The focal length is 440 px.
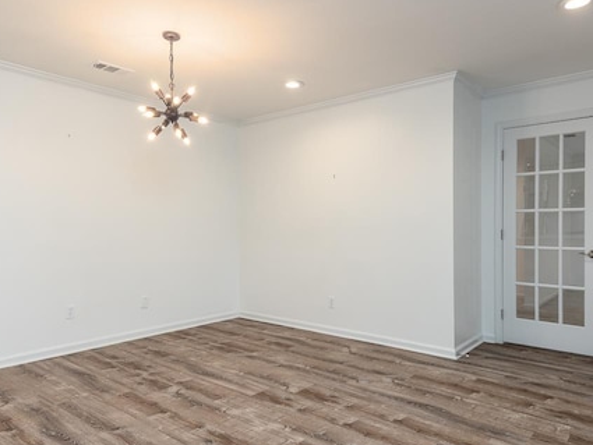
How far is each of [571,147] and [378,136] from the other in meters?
1.81

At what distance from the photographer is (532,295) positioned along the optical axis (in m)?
4.41

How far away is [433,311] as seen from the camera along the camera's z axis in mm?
4206

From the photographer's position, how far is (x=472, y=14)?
3020mm

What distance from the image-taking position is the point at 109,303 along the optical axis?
464 centimetres

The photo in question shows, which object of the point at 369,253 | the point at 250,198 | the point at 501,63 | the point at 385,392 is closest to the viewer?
the point at 385,392

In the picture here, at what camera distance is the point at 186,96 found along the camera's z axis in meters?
3.31

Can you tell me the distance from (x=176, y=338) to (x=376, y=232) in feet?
8.15

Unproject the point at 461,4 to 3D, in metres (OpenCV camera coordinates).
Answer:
(1.05, -1.38, 2.89)

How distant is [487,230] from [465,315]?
3.15 ft

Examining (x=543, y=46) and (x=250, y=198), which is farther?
(x=250, y=198)

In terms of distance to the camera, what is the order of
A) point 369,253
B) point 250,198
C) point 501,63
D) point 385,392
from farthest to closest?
1. point 250,198
2. point 369,253
3. point 501,63
4. point 385,392

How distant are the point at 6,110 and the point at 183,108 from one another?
1899 millimetres

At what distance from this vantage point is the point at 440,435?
99.7 inches

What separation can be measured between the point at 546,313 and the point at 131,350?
13.6 feet

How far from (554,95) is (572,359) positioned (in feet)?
8.17

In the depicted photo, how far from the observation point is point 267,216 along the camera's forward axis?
5.72 m

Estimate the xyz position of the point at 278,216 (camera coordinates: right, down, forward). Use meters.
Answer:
(-0.23, -0.06, 5.60)

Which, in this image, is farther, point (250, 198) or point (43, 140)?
point (250, 198)

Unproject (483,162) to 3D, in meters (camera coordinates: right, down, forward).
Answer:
(1.98, -0.63, 4.69)

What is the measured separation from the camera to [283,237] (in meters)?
5.54

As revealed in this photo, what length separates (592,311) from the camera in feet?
13.4

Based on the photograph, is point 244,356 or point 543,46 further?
point 244,356
